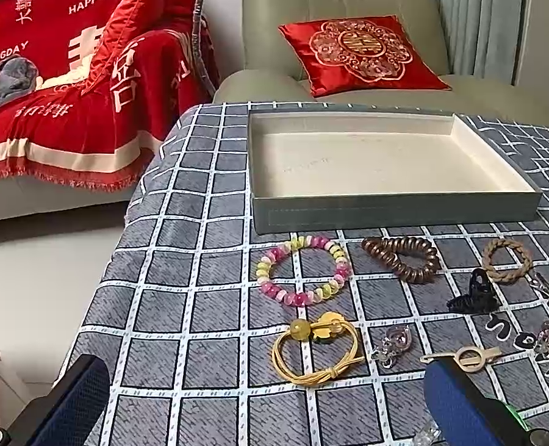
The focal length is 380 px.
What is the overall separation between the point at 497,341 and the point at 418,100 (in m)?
0.809

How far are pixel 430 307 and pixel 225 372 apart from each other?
0.148 m

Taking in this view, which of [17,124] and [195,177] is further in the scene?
[17,124]

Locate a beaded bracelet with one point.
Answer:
(304, 270)

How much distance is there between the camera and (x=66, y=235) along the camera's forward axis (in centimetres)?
120.6

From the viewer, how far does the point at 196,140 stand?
462 mm

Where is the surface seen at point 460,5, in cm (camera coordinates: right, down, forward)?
(73.6, -87.2, 118.0)

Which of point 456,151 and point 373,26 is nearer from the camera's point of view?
point 456,151

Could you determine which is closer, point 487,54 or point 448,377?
point 448,377

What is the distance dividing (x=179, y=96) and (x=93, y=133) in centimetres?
25.9

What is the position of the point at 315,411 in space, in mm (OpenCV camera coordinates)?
(23, 103, 188)

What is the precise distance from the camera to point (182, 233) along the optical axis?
1.043 feet

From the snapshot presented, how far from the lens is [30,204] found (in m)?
1.044

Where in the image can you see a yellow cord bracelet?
(316,348)

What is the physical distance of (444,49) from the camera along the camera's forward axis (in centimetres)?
127.6

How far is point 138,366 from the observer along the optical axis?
8.38 inches

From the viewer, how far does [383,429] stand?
0.576ft

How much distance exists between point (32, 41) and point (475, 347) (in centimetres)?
176.8

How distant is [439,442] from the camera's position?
0.165 metres
